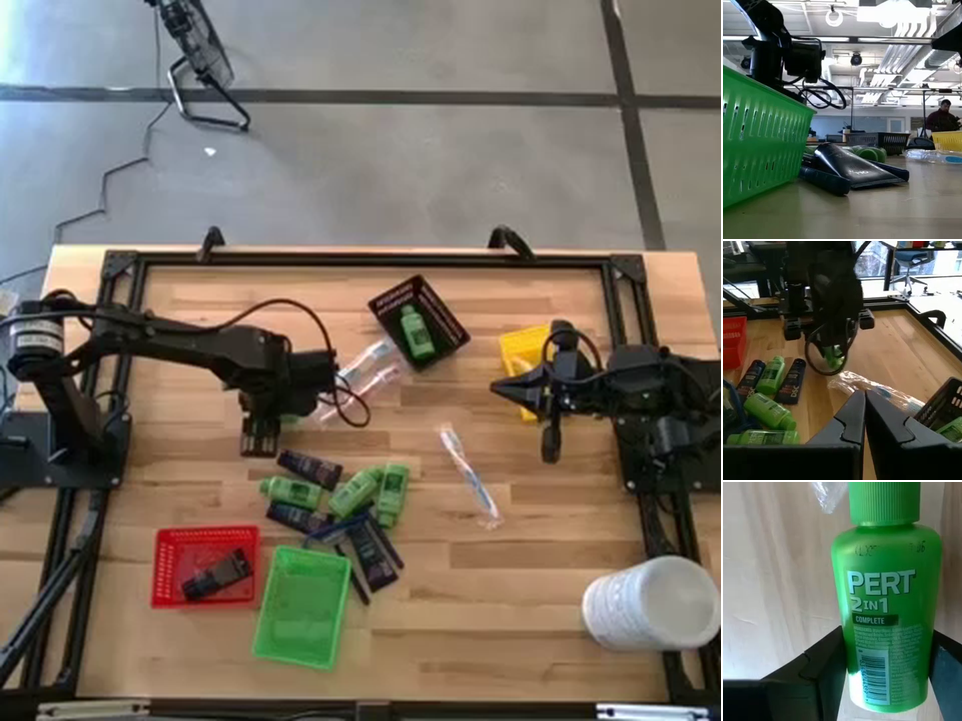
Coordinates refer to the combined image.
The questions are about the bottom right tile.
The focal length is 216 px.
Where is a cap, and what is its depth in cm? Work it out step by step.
Location: (885, 502)
Opposite edges: (850, 503), (919, 503)
Apparent span = 919 - 850 = 69 px
Physical span: about 2.2 cm
Depth = focal length * physical span / apparent span = 216 * 2.2 / 69 = 6.9 cm
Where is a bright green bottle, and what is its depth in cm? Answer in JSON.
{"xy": [884, 601], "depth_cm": 7.0}
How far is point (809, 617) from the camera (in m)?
0.114
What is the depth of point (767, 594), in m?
0.111
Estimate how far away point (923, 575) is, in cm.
6.9
